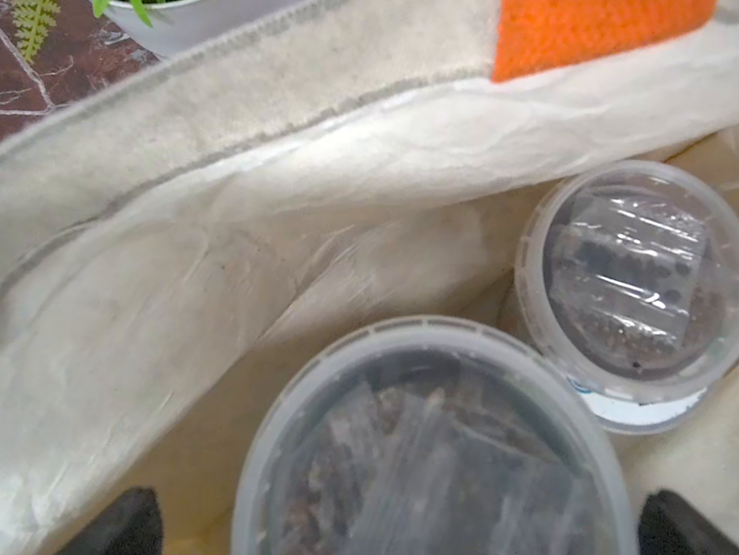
If you had to move the canvas bag at x=301, y=184 by hand to line it up with the gripper, which sideways direction in the image would you move it?
(A) right
(B) left
A

Does forward motion of 6 cm put the gripper's fingertips on the far side of the point level with the canvas bag at x=301, y=184?
(A) Yes
(B) No
A

